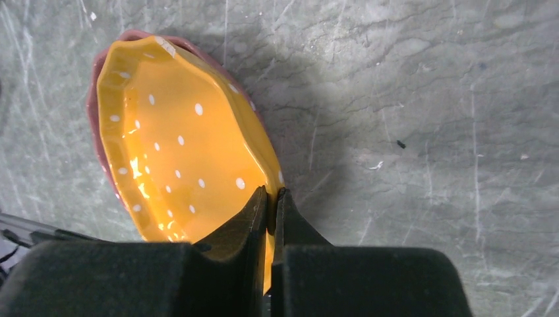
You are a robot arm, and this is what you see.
Give the range difference of the spot at pixel (411, 214) relative to the spot at pixel (460, 88). 0.035 metres
Give the range difference of the spot at pixel (294, 190) relative to the spot at pixel (404, 174). 0.042 metres
Give the range difference of the spot at pixel (192, 136) relative to the spot at pixel (337, 22). 0.041 metres
In three-dimensional space, how far apart are the spot at pixel (294, 190) and the spot at pixel (494, 237)? 0.123 metres
